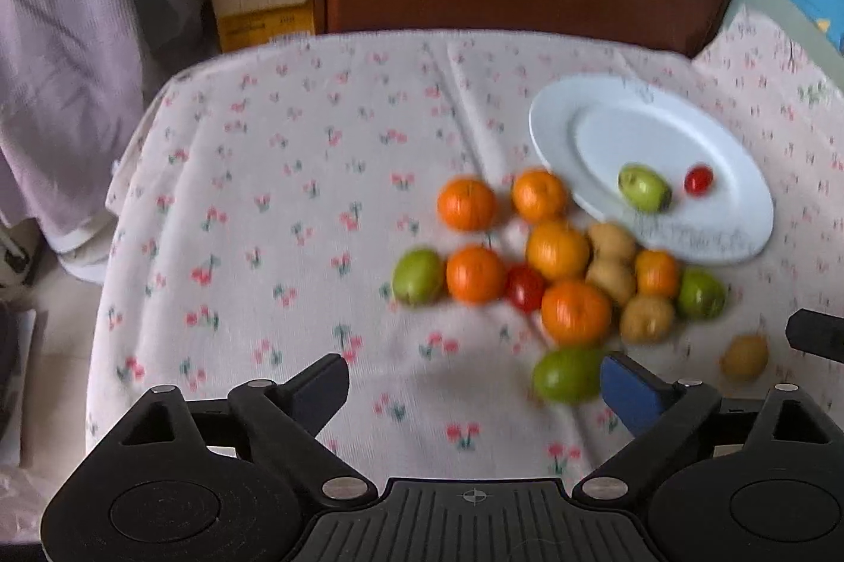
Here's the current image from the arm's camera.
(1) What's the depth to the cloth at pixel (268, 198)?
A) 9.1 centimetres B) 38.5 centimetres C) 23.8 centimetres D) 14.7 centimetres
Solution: C)
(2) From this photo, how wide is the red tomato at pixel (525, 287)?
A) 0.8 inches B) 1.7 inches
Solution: A)
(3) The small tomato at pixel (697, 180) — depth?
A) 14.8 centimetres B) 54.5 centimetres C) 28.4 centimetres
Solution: C)
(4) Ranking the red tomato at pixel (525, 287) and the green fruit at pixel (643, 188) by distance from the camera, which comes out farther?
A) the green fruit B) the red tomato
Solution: A)
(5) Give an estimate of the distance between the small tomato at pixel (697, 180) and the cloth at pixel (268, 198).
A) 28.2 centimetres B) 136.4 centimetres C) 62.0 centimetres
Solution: A)
